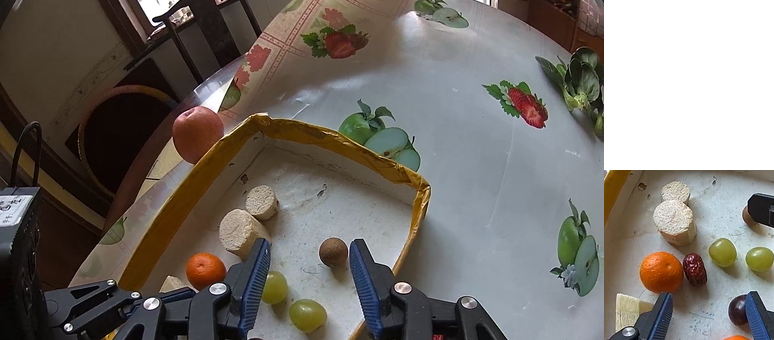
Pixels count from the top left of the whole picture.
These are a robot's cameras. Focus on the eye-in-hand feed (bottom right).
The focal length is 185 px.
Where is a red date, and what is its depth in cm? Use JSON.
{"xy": [694, 269], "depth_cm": 15.2}
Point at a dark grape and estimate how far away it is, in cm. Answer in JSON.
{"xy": [737, 309], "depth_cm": 14.2}
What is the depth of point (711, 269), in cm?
17.3
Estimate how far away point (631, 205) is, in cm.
18.6
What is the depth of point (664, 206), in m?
0.16
